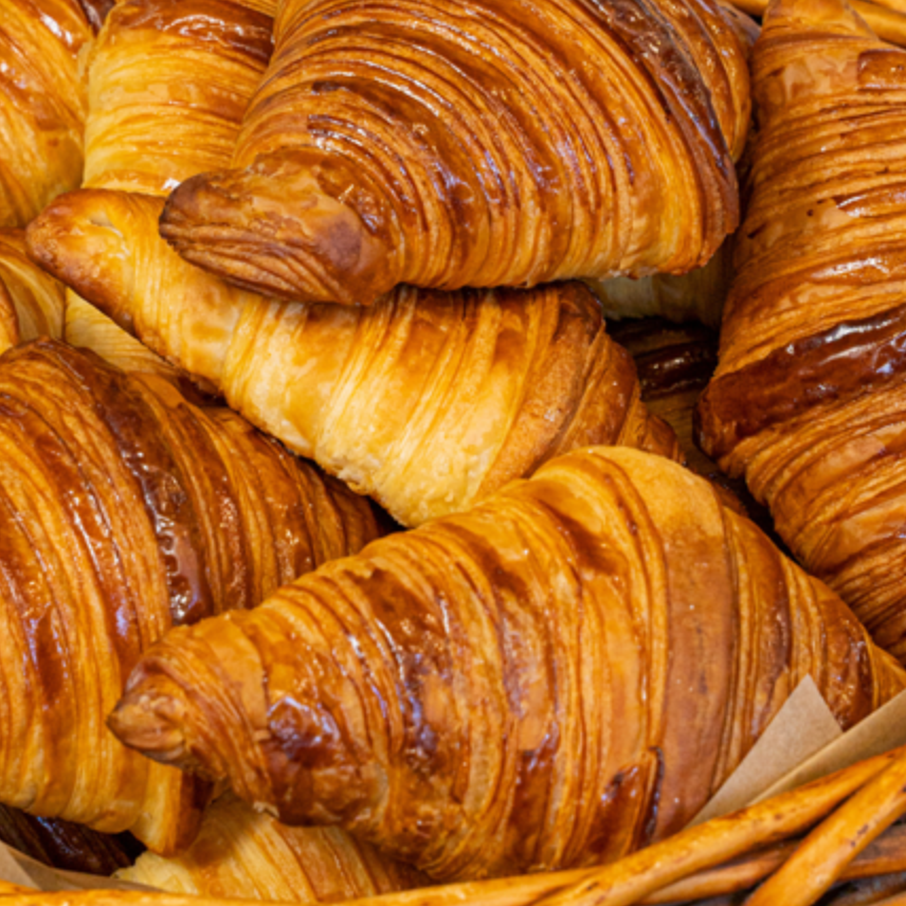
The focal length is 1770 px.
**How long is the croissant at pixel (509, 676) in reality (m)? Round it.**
0.14

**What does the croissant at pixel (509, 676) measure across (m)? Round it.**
0.07

